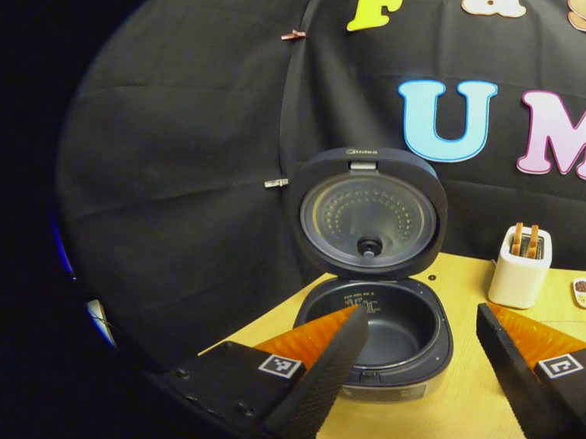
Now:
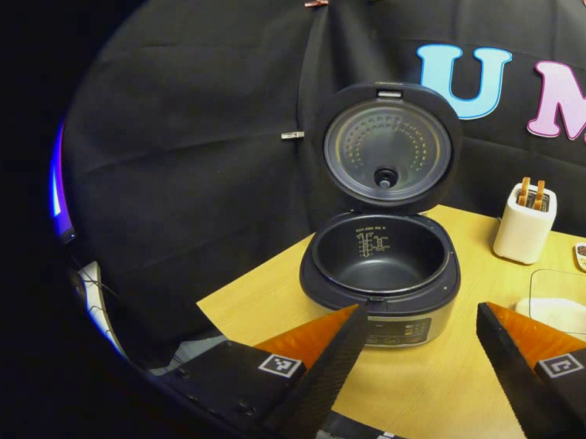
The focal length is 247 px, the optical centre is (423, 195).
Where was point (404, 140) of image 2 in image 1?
[384, 210]
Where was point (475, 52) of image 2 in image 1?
[459, 86]
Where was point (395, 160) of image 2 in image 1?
[378, 230]
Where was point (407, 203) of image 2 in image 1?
[394, 269]
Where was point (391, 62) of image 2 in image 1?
[373, 102]
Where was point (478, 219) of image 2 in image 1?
[471, 264]
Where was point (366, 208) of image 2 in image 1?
[352, 275]
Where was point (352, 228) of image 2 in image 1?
[340, 296]
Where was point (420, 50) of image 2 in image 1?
[401, 88]
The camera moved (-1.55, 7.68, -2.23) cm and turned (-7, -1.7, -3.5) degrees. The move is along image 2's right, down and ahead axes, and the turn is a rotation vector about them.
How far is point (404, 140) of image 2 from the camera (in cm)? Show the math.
Same point in image 1: (384, 210)
Lens distortion: too large to triangulate
Estimated depth ≈ 38.2 cm
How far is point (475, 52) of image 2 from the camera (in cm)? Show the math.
Same point in image 1: (459, 86)
Lens distortion: too large to triangulate
Estimated depth ≈ 70.9 cm
